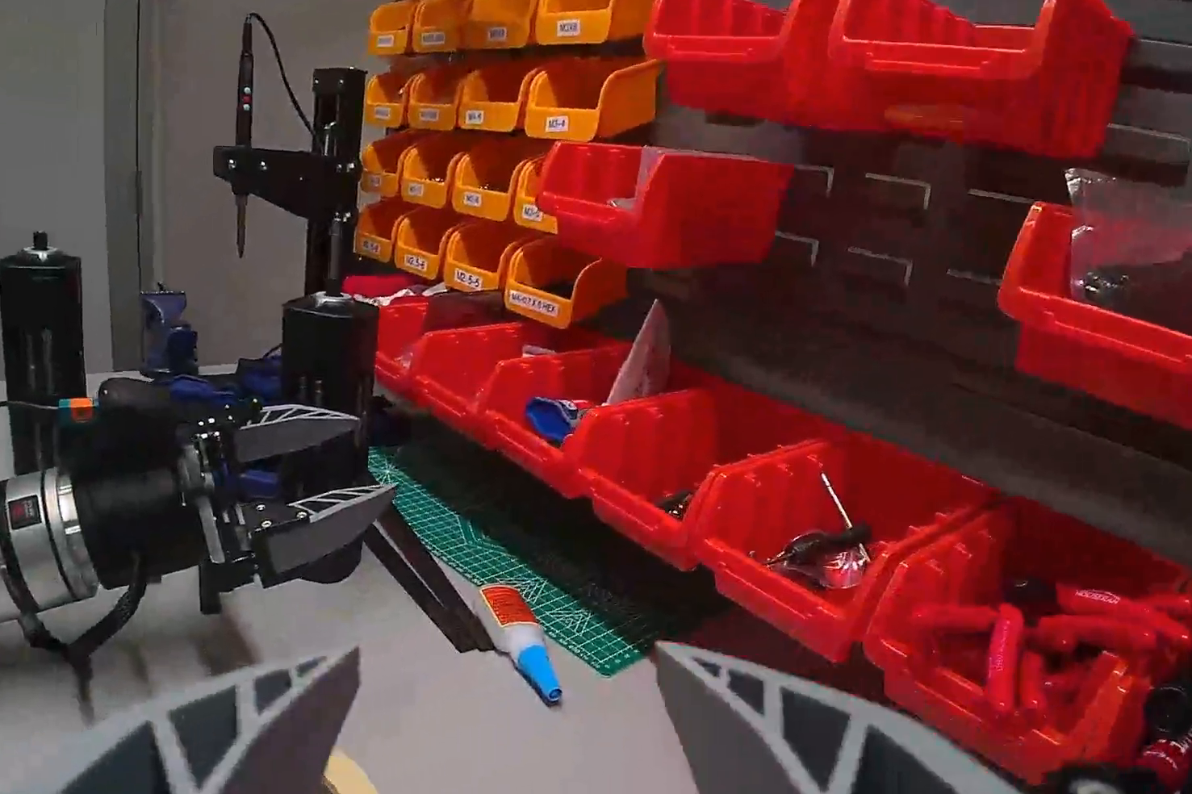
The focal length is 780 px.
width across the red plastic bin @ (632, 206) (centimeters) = 7.3
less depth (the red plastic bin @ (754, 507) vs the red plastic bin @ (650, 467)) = red plastic bin @ (754, 507)
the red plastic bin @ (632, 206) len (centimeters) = 17.4
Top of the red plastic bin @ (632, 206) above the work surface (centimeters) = 30.7
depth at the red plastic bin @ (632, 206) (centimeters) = 47.4
